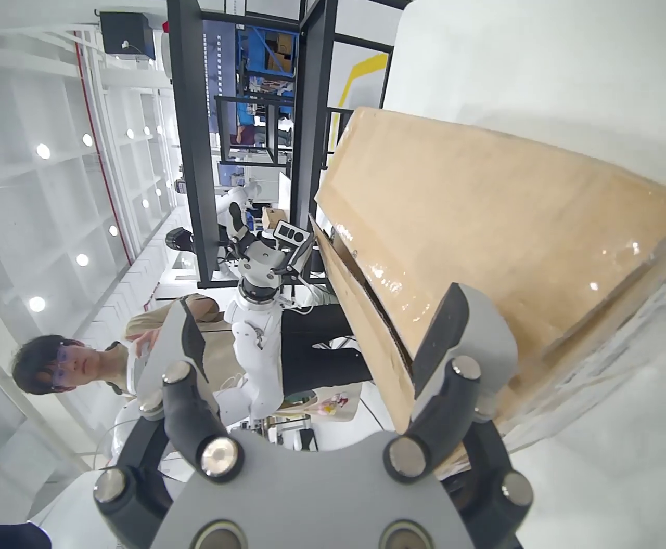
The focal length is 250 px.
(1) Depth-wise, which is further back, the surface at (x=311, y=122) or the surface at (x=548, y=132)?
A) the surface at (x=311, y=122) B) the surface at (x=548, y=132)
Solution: A
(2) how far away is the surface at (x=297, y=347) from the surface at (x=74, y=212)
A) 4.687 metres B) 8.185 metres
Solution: A
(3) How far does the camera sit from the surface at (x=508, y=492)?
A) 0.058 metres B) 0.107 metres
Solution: A
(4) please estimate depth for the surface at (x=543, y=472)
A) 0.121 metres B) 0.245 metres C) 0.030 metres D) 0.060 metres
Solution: B
